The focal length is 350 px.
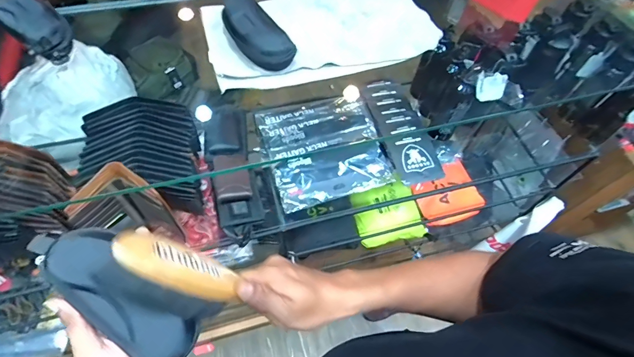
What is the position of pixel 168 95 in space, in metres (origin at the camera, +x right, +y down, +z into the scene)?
(-0.810, -0.449, 1.914)

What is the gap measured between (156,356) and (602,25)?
3.344ft

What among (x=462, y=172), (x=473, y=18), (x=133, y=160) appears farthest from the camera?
(x=462, y=172)

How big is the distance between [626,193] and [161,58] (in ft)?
6.888

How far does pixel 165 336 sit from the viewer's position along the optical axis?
0.315m

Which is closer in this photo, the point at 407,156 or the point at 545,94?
the point at 407,156

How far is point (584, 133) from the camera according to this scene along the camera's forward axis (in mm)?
931

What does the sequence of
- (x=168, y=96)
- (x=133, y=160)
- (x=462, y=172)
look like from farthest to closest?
1. (x=168, y=96)
2. (x=462, y=172)
3. (x=133, y=160)

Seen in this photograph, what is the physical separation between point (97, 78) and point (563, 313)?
1.914 metres

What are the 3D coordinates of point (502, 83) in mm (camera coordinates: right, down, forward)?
(388, -199, 735)

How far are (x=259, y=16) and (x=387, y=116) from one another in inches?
17.30

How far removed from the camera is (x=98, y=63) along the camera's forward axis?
1638 mm

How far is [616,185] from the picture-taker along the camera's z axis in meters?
1.092

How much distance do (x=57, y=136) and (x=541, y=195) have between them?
1.906 meters

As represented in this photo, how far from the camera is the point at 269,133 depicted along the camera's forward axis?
80.5cm

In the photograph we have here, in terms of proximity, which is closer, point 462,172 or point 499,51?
point 499,51

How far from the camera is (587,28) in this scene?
78.2cm

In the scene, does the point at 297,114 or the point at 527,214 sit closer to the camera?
the point at 297,114

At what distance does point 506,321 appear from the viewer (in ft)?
1.001

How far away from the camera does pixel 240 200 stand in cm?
71.2

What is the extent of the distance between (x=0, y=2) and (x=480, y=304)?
2.610 feet

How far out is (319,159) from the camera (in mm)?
780

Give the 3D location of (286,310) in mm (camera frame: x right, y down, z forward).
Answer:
(-31, 134, 356)
